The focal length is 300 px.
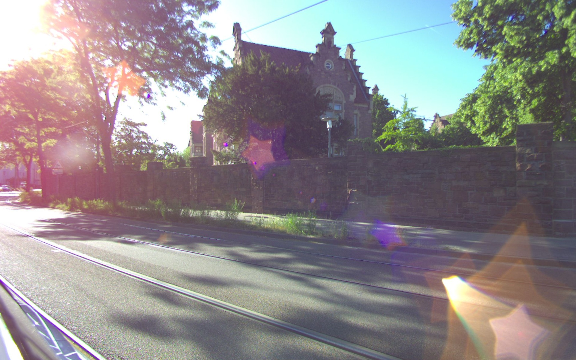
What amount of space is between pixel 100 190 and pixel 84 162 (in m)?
41.6

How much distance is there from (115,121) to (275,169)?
8922 millimetres

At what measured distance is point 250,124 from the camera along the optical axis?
18.3 metres

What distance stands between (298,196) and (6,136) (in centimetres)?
3731

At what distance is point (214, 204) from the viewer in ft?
50.4

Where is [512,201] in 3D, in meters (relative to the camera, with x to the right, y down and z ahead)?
(5.98, 0.57, 7.80)

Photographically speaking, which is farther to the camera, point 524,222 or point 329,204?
point 329,204

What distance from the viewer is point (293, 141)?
63.5 ft

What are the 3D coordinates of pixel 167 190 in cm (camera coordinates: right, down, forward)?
(-699, 69, 1808)

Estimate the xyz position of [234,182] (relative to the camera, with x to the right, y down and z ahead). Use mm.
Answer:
(-2398, 182, 14488)

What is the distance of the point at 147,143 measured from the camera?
45920 mm

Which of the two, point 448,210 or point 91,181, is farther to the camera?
point 91,181

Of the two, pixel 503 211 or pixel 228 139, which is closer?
pixel 503 211

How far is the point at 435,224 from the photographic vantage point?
29.1 feet

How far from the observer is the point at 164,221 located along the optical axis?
38.1 ft

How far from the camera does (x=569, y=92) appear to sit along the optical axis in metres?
14.0

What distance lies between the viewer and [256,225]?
9.62m

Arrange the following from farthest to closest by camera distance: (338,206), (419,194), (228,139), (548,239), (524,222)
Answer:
(228,139) → (338,206) → (419,194) → (524,222) → (548,239)

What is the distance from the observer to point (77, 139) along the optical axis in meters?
36.6

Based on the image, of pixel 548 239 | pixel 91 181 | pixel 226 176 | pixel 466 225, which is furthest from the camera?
pixel 91 181

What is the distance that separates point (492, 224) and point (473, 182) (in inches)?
46.9

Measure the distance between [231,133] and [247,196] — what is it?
7019 millimetres

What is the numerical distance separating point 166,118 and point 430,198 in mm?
16996
